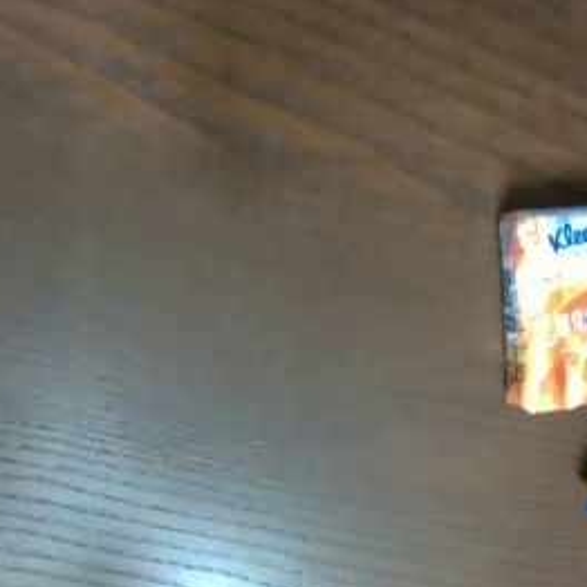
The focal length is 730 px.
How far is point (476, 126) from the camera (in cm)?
27.3
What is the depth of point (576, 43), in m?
0.27
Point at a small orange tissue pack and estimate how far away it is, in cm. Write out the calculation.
Position in the image: (576, 252)
Edges: (575, 209), (584, 404)
Apparent size = √((584 − 575)² + (404 − 209)²) = 195 px
True size ≈ 7.2 cm
Distance from the camera = focal length × true size ÷ apparent size = 730 × 7.2 ÷ 195 = 27.0 cm
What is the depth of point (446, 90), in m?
0.27
